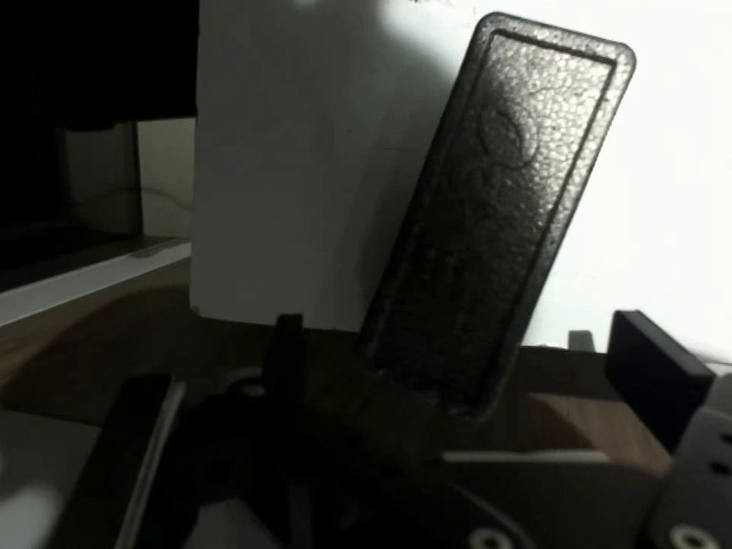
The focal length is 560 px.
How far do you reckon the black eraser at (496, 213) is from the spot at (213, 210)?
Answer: 0.13 m.
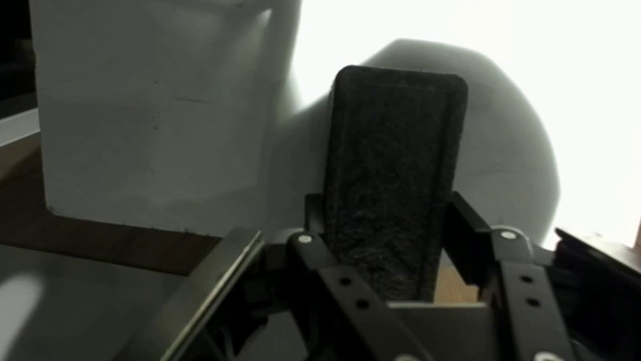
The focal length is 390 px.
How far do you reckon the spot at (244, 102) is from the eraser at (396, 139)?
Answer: 0.08 m.
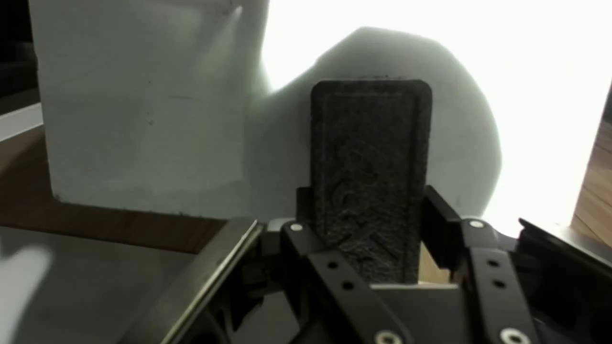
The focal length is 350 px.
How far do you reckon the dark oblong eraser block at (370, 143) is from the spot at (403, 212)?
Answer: 0.03 m.
